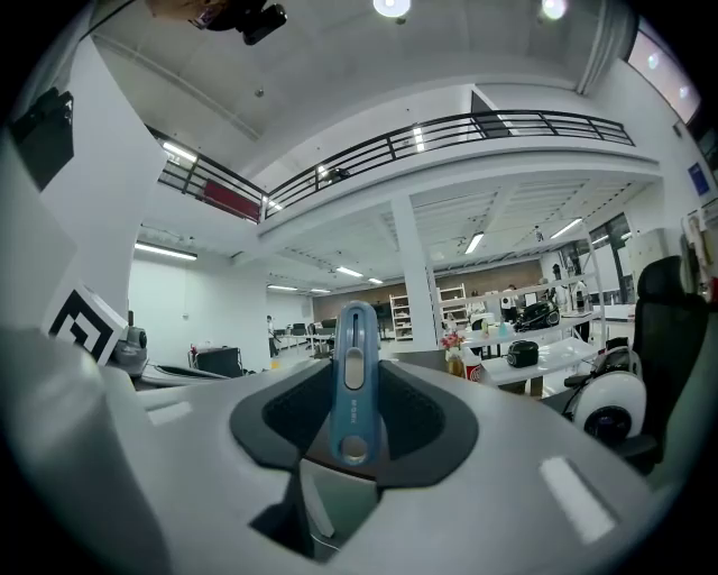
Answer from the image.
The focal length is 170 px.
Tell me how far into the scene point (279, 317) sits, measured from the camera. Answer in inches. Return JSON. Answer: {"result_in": 204.1}
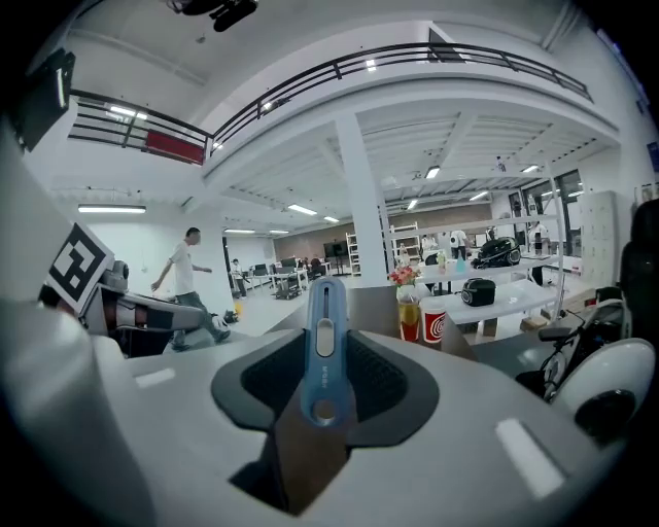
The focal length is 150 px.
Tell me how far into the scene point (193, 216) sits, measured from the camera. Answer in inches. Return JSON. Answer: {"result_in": 107.5}
